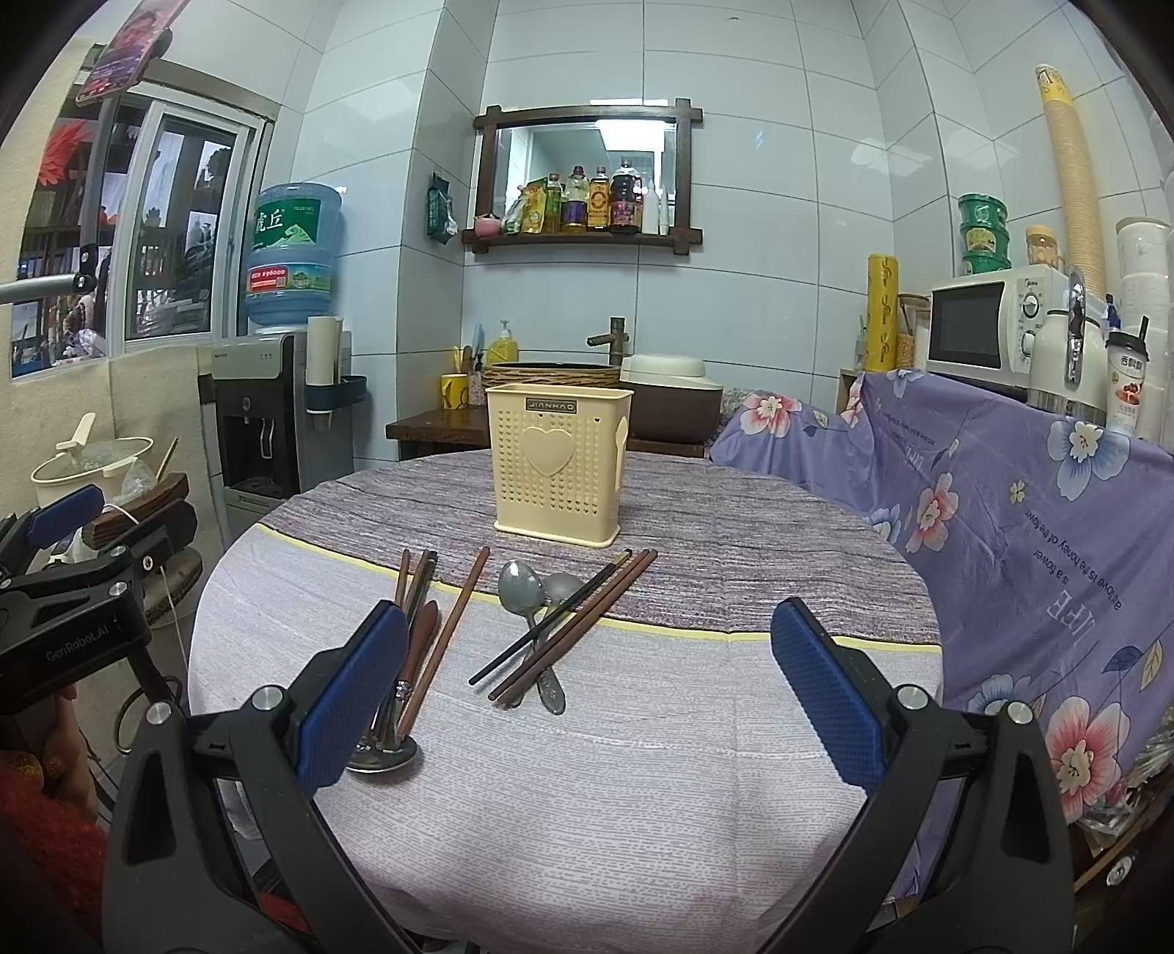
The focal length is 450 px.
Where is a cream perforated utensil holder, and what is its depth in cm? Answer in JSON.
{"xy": [558, 464], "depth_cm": 44.5}
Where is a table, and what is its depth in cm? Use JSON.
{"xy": [588, 806], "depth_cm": 17.3}
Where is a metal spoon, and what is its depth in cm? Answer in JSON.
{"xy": [380, 756], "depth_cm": 17.9}
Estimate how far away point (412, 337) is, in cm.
115.4
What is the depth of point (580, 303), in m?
1.374
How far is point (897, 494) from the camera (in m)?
0.846
